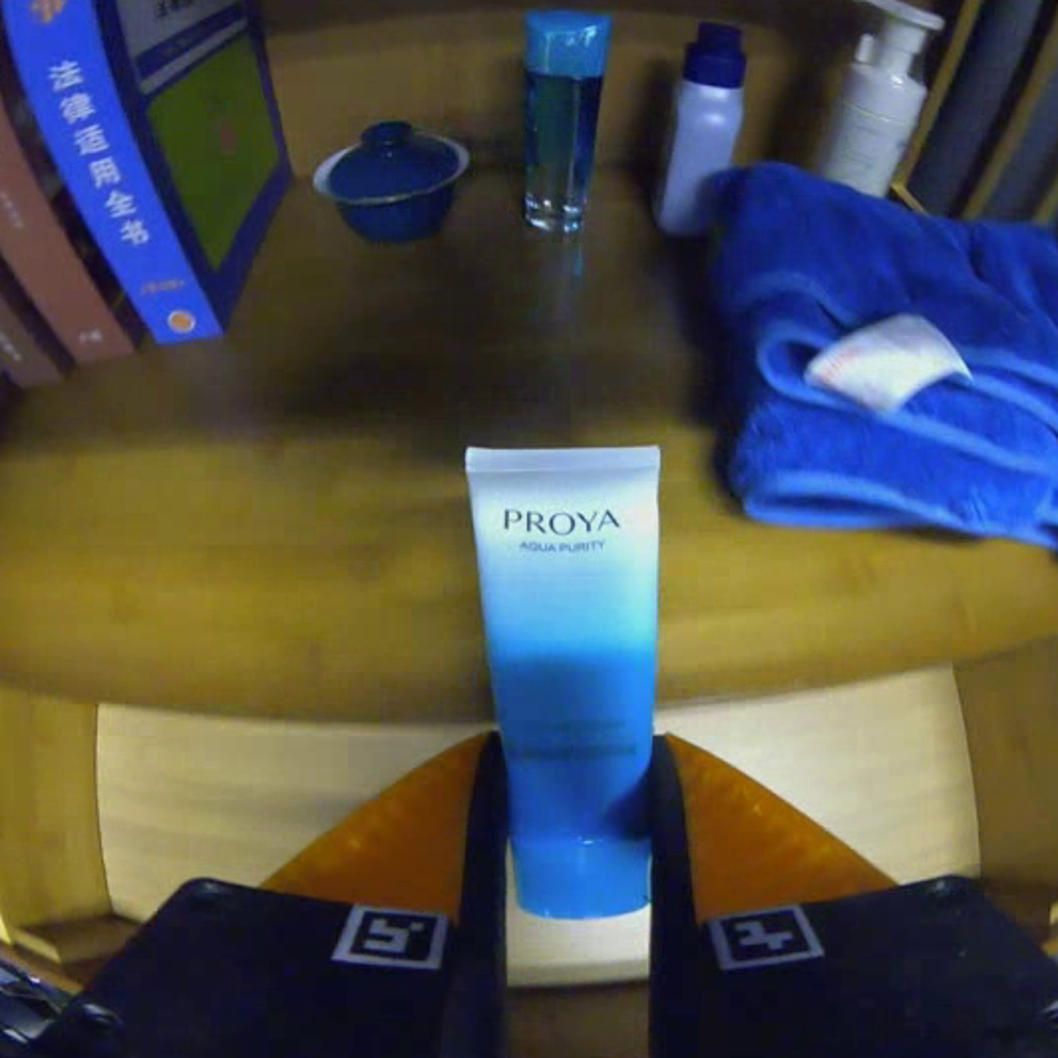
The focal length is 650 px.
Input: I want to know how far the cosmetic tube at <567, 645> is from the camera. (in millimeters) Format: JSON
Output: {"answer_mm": 116}
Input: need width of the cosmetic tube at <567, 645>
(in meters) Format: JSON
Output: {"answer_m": 0.031}
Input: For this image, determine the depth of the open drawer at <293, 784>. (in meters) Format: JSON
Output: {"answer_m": 0.266}
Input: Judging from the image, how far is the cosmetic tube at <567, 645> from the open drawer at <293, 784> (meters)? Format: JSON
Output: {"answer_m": 0.244}
